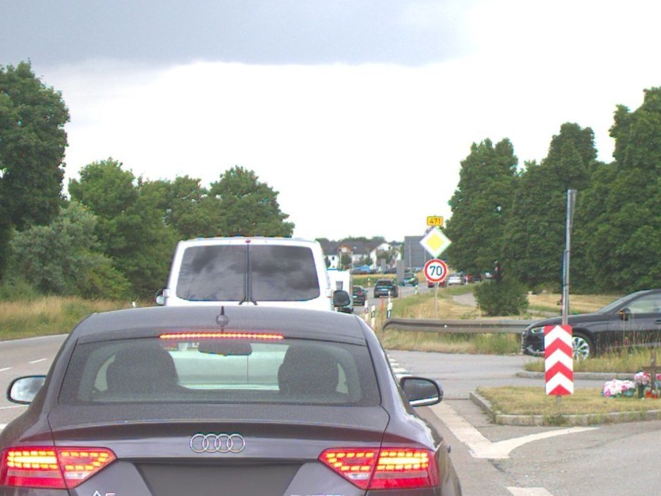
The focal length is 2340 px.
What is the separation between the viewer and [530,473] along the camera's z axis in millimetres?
18251

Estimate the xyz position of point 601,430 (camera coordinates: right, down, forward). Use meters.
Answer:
(2.74, 1.83, 23.55)

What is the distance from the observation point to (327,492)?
7842mm

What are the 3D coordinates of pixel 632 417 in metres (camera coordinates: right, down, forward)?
(3.21, 1.79, 24.81)

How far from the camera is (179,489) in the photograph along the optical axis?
782 cm

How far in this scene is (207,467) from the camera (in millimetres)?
7784

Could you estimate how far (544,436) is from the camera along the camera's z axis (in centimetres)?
2230

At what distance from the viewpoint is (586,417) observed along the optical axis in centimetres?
2462

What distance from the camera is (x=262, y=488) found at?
7836 millimetres

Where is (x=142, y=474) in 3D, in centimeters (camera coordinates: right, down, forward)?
(-63, 76, 786)

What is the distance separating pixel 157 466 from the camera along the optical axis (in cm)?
782

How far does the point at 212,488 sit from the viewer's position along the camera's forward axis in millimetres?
7824
